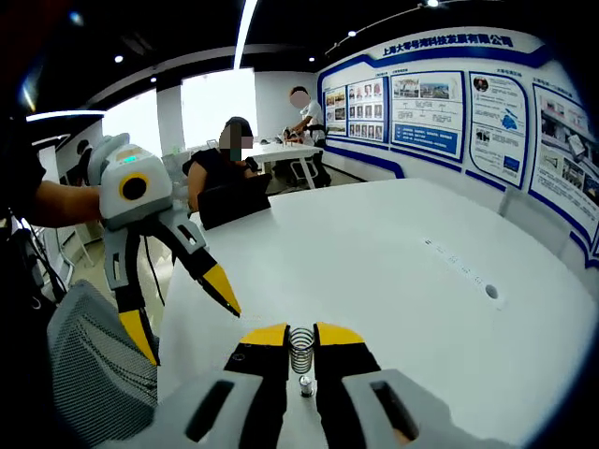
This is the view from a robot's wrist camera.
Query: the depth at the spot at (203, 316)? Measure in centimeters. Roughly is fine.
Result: 27 cm
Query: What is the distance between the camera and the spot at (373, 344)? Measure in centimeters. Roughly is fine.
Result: 22 cm
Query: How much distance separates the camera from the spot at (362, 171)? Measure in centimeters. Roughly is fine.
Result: 337 cm
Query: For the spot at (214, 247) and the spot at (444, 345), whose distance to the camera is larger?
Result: The spot at (214, 247)
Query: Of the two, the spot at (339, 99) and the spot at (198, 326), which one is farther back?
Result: The spot at (339, 99)
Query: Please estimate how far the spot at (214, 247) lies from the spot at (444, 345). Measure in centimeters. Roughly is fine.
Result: 51 cm
